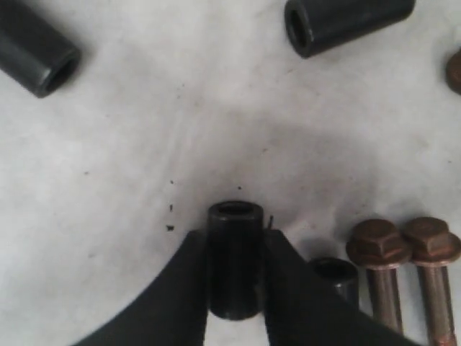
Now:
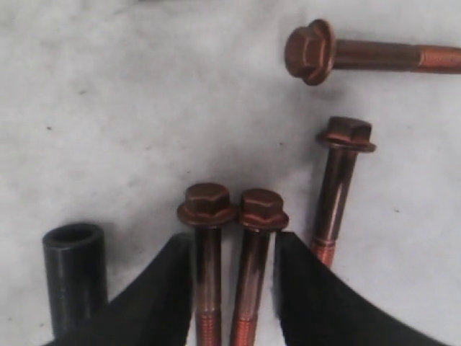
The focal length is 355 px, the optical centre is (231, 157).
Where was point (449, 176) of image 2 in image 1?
out of view
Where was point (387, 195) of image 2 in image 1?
out of view
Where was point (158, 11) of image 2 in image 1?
[326, 65]
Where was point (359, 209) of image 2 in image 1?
out of view
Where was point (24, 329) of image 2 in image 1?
out of view
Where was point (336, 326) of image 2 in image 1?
on the gripper
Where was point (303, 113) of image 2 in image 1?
out of view
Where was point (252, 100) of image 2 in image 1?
[417, 128]
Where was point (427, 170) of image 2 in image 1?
out of view
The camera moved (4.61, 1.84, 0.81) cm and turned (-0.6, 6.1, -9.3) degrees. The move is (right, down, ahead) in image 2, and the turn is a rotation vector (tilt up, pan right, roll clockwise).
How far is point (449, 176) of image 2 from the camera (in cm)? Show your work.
Match in image 1: out of view, so can't triangulate
Depth by eye ≈ 15.7 cm
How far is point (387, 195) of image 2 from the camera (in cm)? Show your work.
Match in image 1: out of view, so can't triangulate
Depth by eye ≈ 15.1 cm
